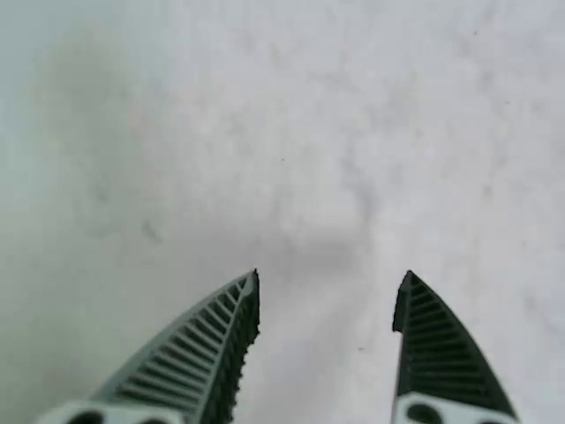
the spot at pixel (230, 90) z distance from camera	5.4 inches
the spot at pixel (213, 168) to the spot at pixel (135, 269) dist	1.9 inches
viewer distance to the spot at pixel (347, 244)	5.3 inches
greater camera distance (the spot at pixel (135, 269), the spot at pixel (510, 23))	The spot at pixel (135, 269)
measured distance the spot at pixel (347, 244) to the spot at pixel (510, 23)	3.3 inches
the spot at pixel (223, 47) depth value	5.4 inches
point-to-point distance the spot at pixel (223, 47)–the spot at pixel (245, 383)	4.6 inches
